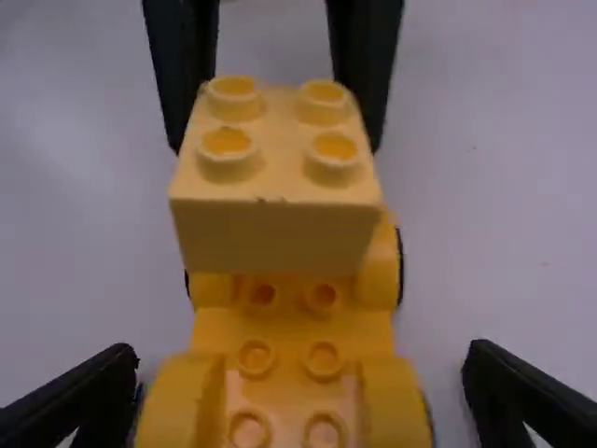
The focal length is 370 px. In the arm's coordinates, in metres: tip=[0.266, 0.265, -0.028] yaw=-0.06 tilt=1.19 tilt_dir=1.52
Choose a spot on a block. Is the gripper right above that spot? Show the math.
Block: at (274, 229)
Going straight down, the gripper lands at: (302, 362)
Error right in the image ~ -0.004 m
Error up in the image ~ 0.001 m
Image right, in the arm's axes = (cos(yaw), sin(yaw)) = (cos(-0.06), sin(-0.06)) = (0.998, -0.060)
Image up, in the arm's axes = (-sin(yaw), cos(yaw)) = (0.060, 0.998)
Move = error right * image right + error up * image up = -0.004 * (0.998, -0.060) + 0.001 * (0.060, 0.998) = (-0.004, 0.001) m
New position = tip + move = (0.266, 0.265) + (-0.004, 0.001) = (0.262, 0.266) m
Distance to move = sqrt((-0.004)**2 + 0.001**2) = 0.004 m
Lined up (within 0.02 m)? 0.004 < 0.02, so yes
